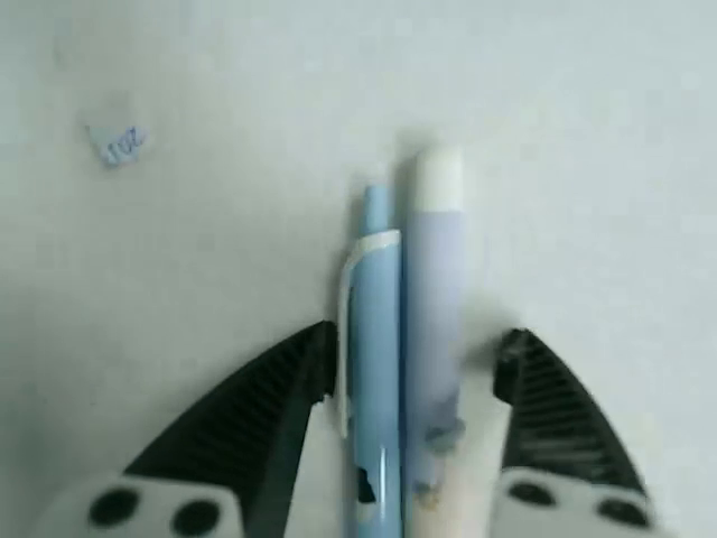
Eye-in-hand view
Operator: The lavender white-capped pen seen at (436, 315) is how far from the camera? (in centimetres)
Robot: about 12.9 centimetres
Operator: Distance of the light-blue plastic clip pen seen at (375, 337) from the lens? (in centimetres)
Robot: about 13.0 centimetres
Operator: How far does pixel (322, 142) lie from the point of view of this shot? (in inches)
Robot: about 5.3 inches
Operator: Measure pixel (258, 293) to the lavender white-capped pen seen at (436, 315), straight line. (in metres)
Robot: about 0.050 metres
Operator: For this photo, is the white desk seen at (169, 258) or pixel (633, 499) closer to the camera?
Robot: pixel (633, 499)
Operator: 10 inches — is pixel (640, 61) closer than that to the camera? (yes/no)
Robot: yes
